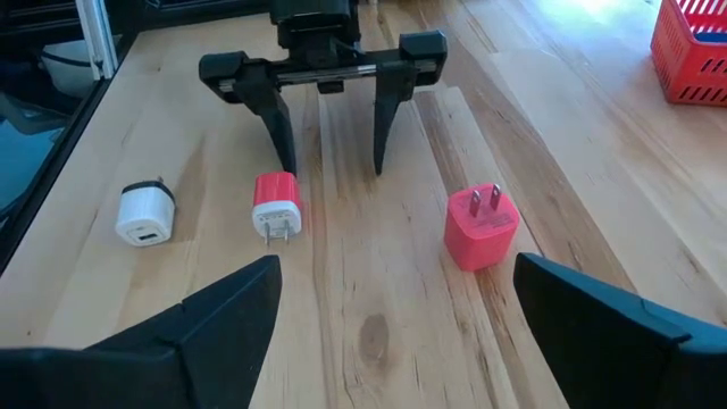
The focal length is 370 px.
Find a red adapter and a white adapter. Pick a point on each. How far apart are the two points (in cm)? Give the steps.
Red adapter: pixel (481, 227), depth ≈ 20.1 cm
White adapter: pixel (144, 220), depth ≈ 24.0 cm
Offset in the image plane ≈ 20.9 cm
Depth offset = 24.0 - 20.1 = 3.9 cm
Distance = √(offset in the image plane² + depth offset²) = √(20.9² + 3.9²) = 21.3 cm
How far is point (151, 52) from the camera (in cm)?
43.7
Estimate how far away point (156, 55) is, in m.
0.433
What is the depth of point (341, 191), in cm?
27.6
